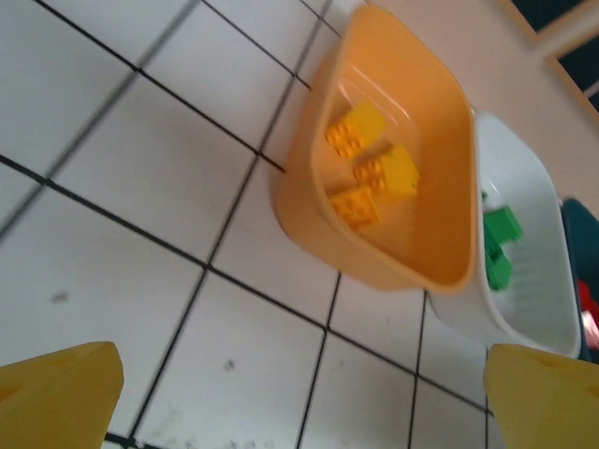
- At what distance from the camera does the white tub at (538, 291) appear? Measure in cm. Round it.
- I'd say 40 cm.
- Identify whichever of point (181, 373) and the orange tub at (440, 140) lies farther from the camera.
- That's the orange tub at (440, 140).
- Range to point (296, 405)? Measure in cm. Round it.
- Somewhere near 24 cm.
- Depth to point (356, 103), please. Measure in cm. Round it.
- Looks like 37 cm.
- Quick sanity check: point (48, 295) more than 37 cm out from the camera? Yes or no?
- No
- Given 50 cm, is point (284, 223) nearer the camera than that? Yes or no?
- Yes
